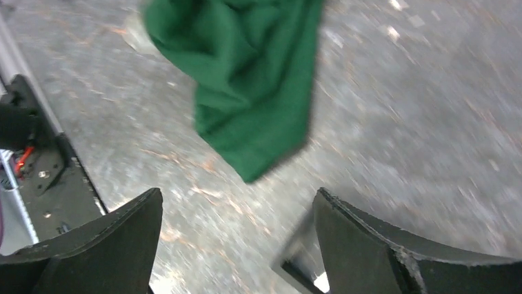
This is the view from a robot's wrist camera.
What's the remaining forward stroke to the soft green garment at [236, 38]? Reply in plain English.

The remaining forward travel before the fingers are even with the soft green garment at [236, 38] is 5.8in.

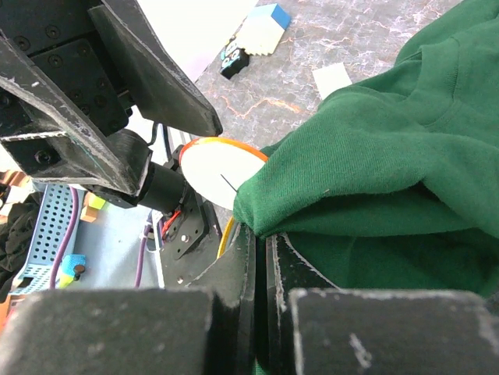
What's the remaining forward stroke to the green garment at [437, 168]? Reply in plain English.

The remaining forward travel before the fingers are even with the green garment at [437, 168] is 0.4in.

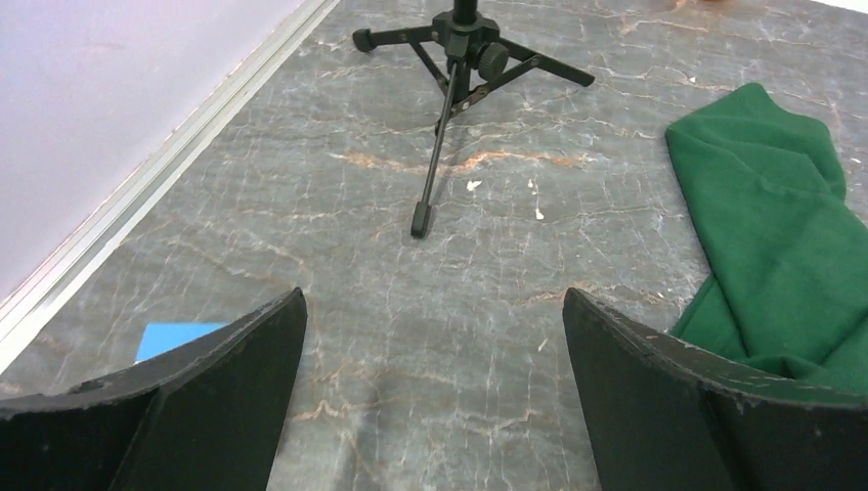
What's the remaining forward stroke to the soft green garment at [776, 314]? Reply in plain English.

The remaining forward travel before the fingers are even with the soft green garment at [776, 314] is 1.5in.

